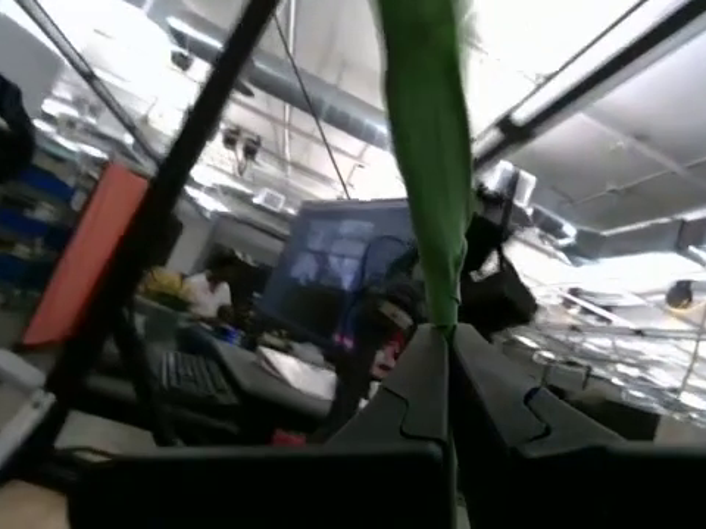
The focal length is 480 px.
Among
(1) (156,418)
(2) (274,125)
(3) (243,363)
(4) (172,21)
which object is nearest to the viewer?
(1) (156,418)

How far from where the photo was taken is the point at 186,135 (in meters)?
0.698

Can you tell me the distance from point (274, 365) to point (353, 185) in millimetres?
3742

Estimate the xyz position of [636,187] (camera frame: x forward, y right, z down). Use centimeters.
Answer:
(341.1, 215.3, -58.8)

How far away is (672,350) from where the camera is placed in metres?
4.630

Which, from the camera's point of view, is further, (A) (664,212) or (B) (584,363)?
(B) (584,363)

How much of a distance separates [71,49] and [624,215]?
4.633 meters

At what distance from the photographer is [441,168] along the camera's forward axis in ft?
0.343

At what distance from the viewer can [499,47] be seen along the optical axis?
2751mm

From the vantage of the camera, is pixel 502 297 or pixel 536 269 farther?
pixel 536 269

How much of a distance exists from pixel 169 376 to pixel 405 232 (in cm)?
60.1

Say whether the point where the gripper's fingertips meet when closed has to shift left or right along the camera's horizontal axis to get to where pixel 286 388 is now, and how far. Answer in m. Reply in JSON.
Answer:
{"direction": "left", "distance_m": 0.174}

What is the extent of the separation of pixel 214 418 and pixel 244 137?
452.3 cm

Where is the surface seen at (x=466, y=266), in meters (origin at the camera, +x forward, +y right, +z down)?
(0.446, 0.109, 0.002)

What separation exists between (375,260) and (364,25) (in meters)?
2.506

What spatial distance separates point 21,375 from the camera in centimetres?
109.7

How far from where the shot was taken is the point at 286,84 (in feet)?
11.636

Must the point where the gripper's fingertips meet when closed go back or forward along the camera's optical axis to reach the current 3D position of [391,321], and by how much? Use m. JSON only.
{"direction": "forward", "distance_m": 0.283}

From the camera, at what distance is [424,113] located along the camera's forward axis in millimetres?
102

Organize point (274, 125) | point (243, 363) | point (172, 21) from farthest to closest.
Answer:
point (274, 125) > point (172, 21) > point (243, 363)

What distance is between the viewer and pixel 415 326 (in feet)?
1.306

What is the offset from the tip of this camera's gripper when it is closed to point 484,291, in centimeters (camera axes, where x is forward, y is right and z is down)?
(30.1, 9.4, 0.5)

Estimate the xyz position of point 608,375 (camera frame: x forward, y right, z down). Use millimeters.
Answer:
(4869, 2756, 1203)

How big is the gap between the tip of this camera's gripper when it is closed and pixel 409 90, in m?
0.057

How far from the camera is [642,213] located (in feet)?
12.149

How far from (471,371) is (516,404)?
0.014 meters
